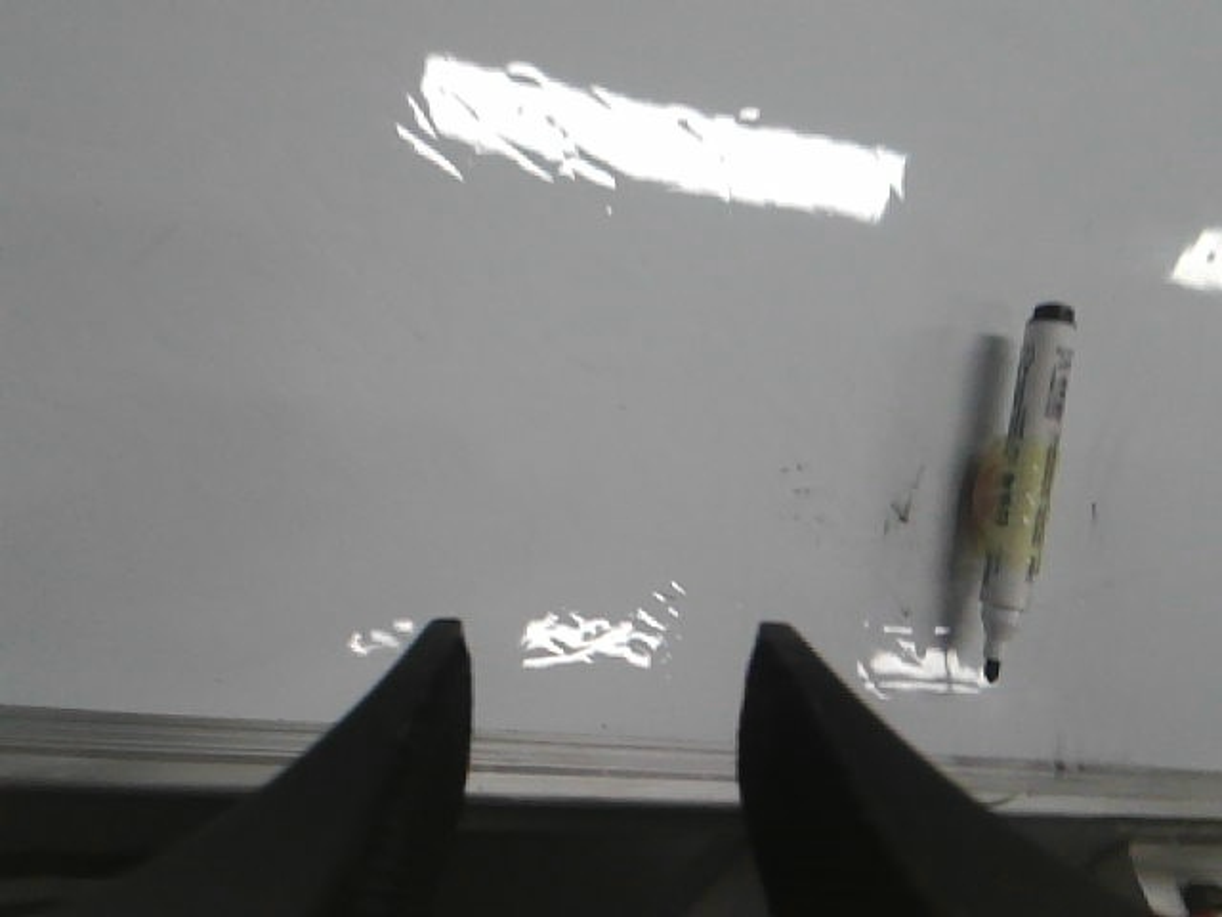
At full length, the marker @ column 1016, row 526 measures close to thirteen centimetres.
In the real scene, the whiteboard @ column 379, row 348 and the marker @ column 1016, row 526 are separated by twenty-one centimetres, point to point.
